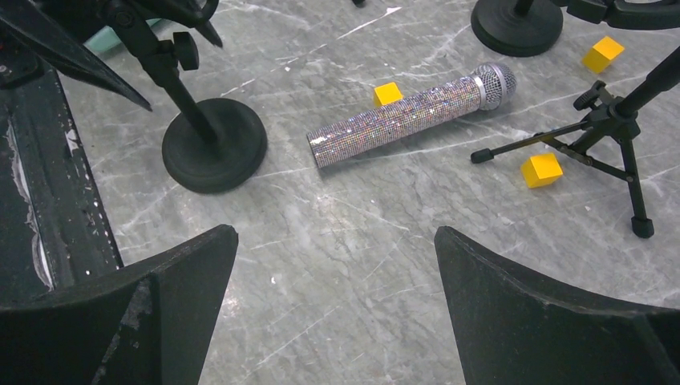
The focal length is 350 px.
tool tip to the black round-based stand at (208, 166) along axis: 6.9 in
tool tip to the glittery copper microphone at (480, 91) along axis: 9.1 in
tool tip to the yellow cube at (608, 48) along axis: 11.7 in
the black round-based stand at (208, 166) L/R of the gripper: Left
the glittery copper microphone lateral side relative to the gripper: Right
required lateral move for the yellow cube at (608, 48): Right
